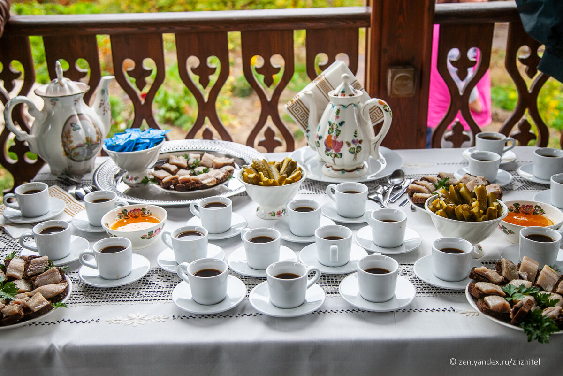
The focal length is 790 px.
- What's the range from the camera to the painted floral teapot @ column 65, row 124? Spell it out.
- One hundred sixty-nine centimetres
- What's the range from the camera to the white saucer @ column 276, row 311? Spell it out.
- One hundred twenty-three centimetres
- What's the range from the camera to the surface at column 47, row 307? Spell it out.
- One hundred twenty-four centimetres
- What's the range from the camera to the white ceramic plate @ column 372, row 165? Spell it out.
- One hundred seventy-six centimetres
- What's the range from the camera to the white bowl with floral pattern @ column 133, row 214? Spell it out.
- One hundred forty-nine centimetres
